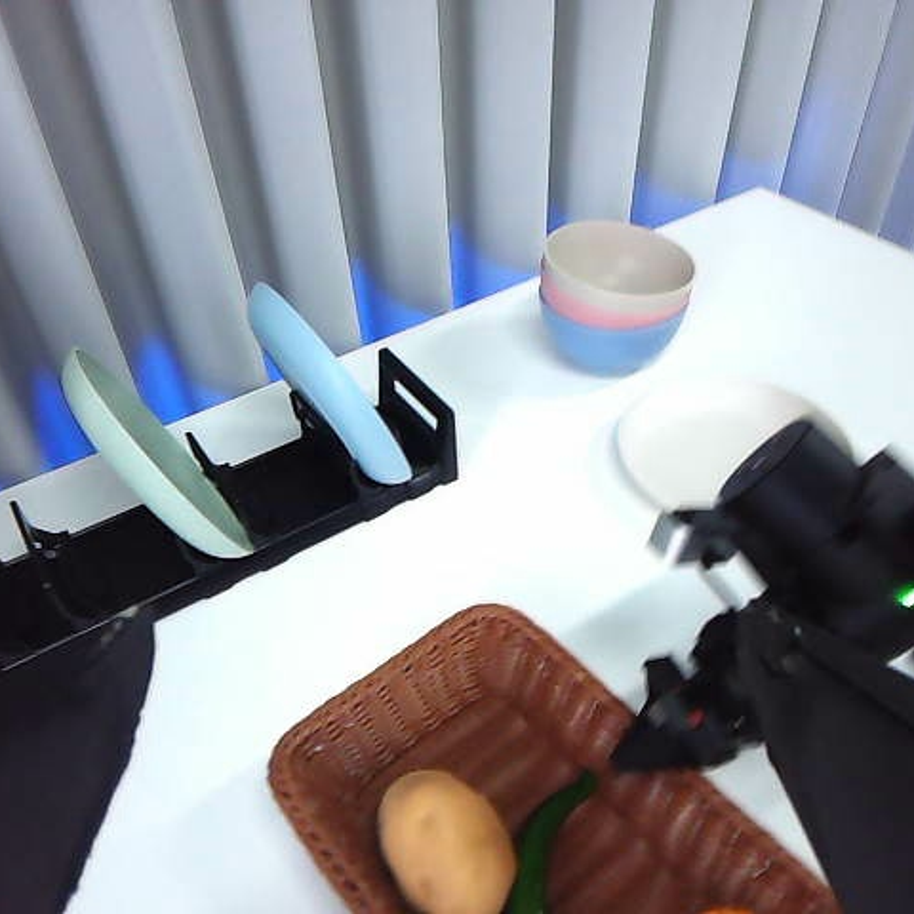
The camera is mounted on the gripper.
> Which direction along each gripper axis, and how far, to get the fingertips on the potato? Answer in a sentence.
Seen from the gripper's frame, the fingertips reach the potato by moving 0.1 inches to the left, 11.2 inches down and 9.7 inches forward.
